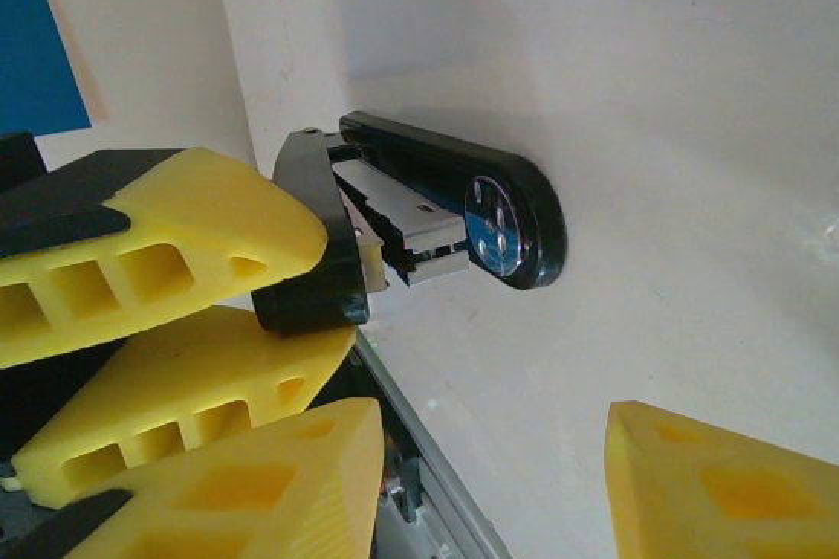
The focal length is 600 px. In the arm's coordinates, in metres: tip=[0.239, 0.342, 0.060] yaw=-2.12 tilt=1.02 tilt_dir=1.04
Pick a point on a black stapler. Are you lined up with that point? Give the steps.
Black stapler: at (460, 205)
Spot straight below the gripper: (710, 324)
Error right in the picture ≈ -0.078 m
Error up in the picture ≈ -0.006 m, after correcting for the viewing angle (in raw pixels, the point is above the landing spot)
Picture right, in the arm's axes = (cos(yaw), sin(yaw)) = (cos(-2.12), sin(-2.12)) = (-0.522, -0.853)
Picture up, in the arm's axes = (-sin(yaw), cos(yaw)) = (0.853, -0.522)
Move = error right × picture right + error up × picture up = -0.078 × (-0.522, -0.853) + (-0.006) × (0.853, -0.522) = (0.036, 0.070) m
Target = tip + move = (0.239, 0.342) + (0.036, 0.070) = (0.275, 0.412) m
Length of the move = √(0.036² + 0.070²) = 0.079 m
Lined up (within 0.02 m)? 0.079 ≥ 0.02, so no
